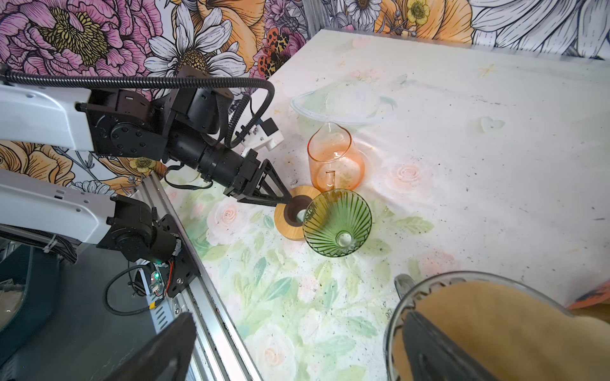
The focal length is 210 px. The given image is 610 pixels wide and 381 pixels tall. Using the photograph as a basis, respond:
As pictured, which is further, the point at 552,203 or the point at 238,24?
the point at 238,24

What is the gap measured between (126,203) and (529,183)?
648mm

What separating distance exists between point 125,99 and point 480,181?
51.1 centimetres

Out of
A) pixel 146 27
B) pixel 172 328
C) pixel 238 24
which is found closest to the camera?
pixel 172 328

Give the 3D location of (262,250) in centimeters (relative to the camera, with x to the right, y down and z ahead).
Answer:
(-7.0, 8.8, 40.4)

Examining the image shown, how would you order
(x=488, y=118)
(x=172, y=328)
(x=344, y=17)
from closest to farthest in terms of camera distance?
(x=172, y=328)
(x=488, y=118)
(x=344, y=17)

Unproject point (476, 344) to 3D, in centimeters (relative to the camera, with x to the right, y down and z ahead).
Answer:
(10.6, 8.0, 12.7)

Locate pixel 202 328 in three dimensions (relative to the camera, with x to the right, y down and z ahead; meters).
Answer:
(-0.170, 0.209, 0.375)

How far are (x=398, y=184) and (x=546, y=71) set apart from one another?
32.6 centimetres

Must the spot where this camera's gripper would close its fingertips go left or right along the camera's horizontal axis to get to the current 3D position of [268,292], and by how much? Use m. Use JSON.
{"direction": "left", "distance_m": 0.051}

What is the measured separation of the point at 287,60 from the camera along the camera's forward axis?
777mm

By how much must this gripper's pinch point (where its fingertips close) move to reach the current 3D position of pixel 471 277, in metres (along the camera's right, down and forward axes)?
(0.116, -0.003, 0.048)

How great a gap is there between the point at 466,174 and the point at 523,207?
79 mm

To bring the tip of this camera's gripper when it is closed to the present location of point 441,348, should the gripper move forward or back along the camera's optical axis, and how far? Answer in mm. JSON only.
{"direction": "back", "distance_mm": 26}

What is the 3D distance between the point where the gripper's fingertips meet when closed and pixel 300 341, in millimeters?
262

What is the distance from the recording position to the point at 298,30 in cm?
75.0

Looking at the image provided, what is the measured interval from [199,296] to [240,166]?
249mm

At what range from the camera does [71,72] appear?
0.47 meters

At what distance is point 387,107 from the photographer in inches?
18.31

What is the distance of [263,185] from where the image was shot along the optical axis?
38.6cm

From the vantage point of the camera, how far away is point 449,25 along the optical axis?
50.1 centimetres

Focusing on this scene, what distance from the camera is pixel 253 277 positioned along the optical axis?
1.266 ft

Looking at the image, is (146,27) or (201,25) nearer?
(146,27)

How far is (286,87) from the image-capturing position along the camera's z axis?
63.5 cm

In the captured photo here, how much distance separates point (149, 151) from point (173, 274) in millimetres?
263

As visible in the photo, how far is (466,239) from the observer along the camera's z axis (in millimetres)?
302

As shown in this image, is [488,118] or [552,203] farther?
[488,118]
